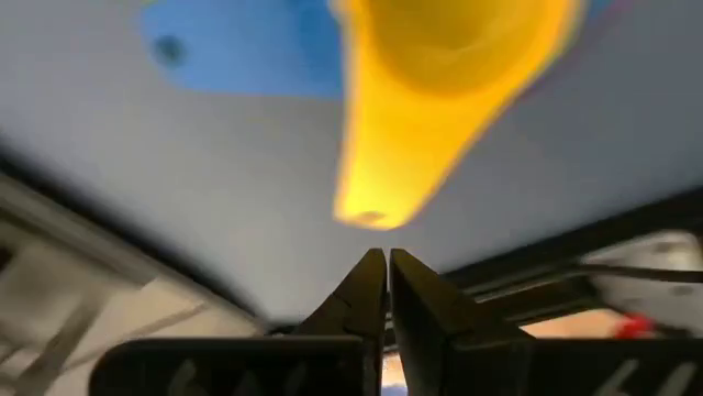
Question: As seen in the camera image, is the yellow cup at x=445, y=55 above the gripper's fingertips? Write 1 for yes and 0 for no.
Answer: 1.

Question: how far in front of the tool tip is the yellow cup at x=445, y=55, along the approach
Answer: 16 mm from the fingertips.

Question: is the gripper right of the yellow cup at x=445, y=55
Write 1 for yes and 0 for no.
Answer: 0

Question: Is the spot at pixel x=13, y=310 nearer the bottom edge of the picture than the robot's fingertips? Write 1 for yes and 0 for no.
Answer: 1.

